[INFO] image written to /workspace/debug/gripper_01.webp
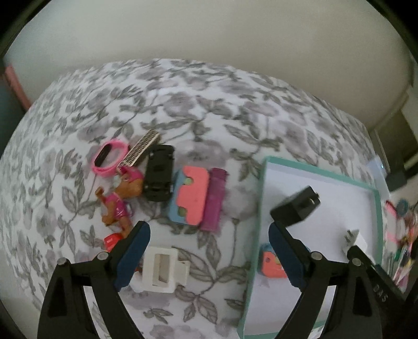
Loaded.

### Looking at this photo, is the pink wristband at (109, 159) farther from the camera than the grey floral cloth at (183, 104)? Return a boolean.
false

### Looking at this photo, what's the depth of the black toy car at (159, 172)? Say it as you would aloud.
nineteen centimetres

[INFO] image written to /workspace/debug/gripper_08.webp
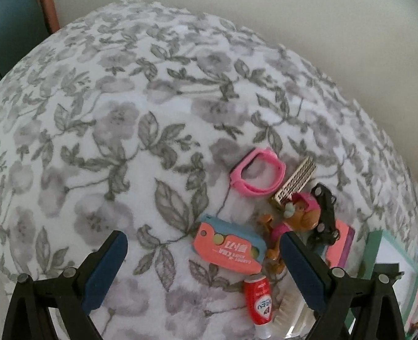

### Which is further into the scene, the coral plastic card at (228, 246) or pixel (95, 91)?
pixel (95, 91)

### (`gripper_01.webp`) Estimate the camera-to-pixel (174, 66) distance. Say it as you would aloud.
thirty-three centimetres

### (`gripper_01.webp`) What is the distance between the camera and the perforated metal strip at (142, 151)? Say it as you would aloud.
twenty-one centimetres

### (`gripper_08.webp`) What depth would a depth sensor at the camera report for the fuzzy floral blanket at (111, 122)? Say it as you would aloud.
twenty-one centimetres

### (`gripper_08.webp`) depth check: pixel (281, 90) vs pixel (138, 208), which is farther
pixel (281, 90)

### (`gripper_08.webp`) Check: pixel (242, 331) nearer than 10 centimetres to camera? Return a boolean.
false

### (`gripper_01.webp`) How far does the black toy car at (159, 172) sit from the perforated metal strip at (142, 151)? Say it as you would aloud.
five centimetres

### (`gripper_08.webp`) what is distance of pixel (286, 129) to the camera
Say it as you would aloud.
twenty-four centimetres

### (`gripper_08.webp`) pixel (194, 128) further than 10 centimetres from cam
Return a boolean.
true

